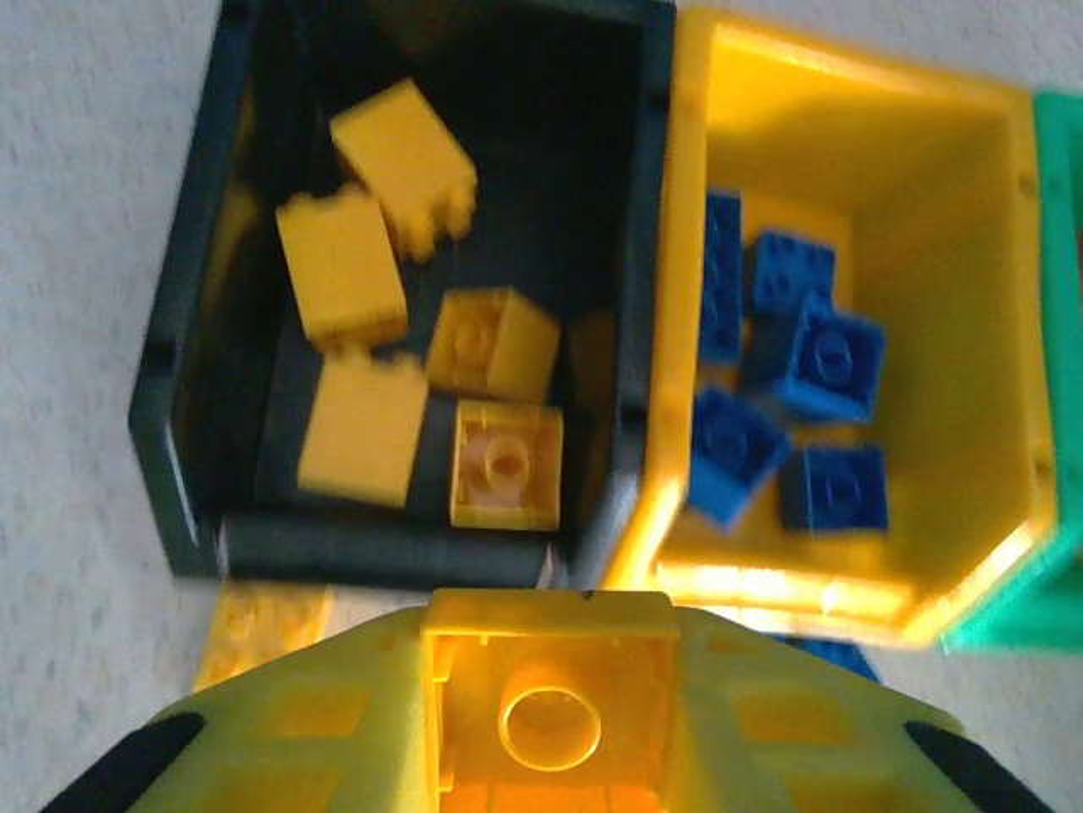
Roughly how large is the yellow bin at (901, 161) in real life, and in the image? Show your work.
Physical size ≈ 18.1 cm
Edges: (818, 633), (894, 61)
Apparent size = √((894 - 818)² + (633 - 61)²) = 577 px
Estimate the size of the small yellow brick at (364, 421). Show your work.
Physical size ≈ 4.1 cm
Edges: (349, 496), (377, 364)
Apparent size = √((377 - 349)² + (496 - 364)²) = 135 px
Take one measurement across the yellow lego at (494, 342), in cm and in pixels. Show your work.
Physical size ≈ 4.3 cm
Edges: (436, 329), (556, 357)
Apparent size = √((556 - 436)² + (357 - 329)²) = 123 px
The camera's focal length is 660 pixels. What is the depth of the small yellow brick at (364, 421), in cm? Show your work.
Distance = focal length × physical size / apparent size = 660 × 4.1 / 135 = 20.0 cm
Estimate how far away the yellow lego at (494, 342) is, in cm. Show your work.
Distance = focal length × physical size / apparent size = 660 × 4.3 / 123 = 23.1 cm
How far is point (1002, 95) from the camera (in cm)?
20.5
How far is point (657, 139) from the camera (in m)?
0.180
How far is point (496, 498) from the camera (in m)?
0.193
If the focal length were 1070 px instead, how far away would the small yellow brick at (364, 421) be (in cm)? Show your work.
Distance = focal length × physical size / apparent size = 1070 × 4.1 / 135 = 32.5 cm
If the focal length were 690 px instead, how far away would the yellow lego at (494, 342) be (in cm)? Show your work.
Distance = focal length × physical size / apparent size = 690 × 4.3 / 123 = 24.1 cm
